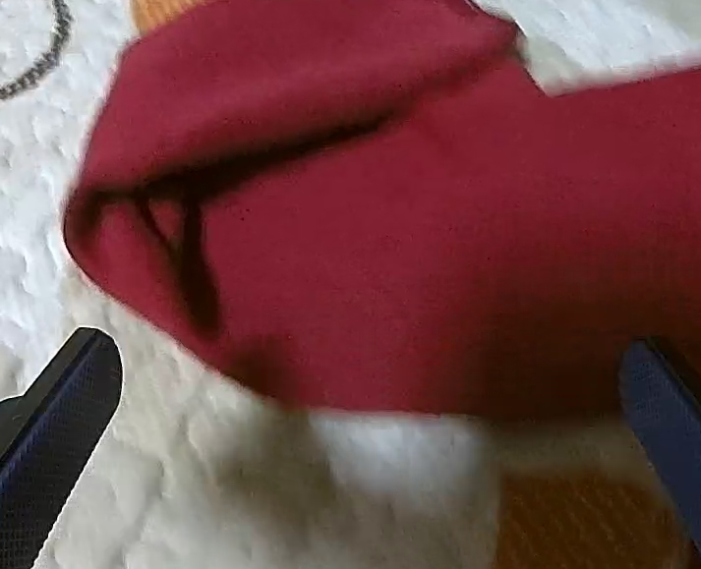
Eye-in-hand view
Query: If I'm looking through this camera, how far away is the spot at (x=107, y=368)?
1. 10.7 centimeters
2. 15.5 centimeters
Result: 1
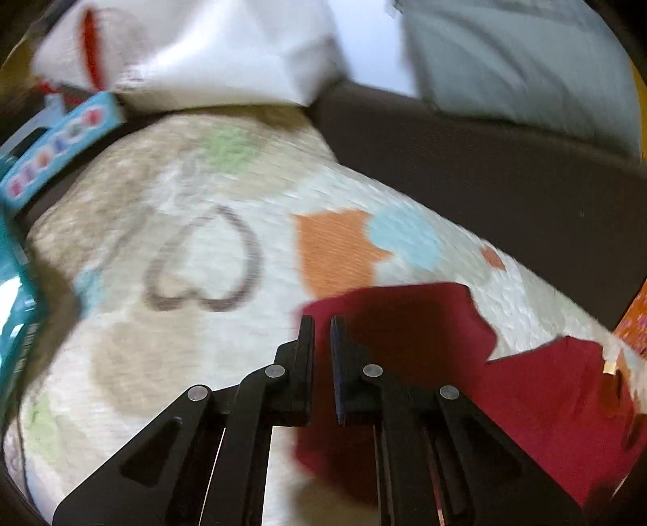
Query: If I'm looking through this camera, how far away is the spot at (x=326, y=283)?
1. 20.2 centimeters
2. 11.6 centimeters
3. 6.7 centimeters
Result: 1
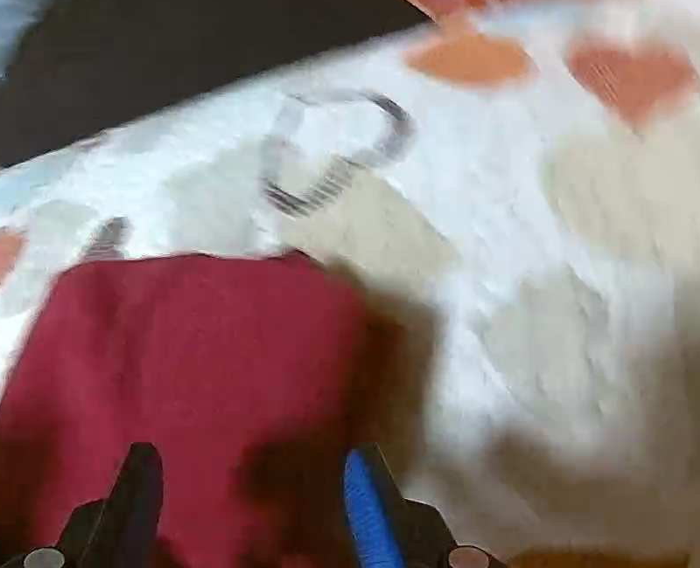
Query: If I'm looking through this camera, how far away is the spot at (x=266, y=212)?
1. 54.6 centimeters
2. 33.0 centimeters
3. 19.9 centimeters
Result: 2
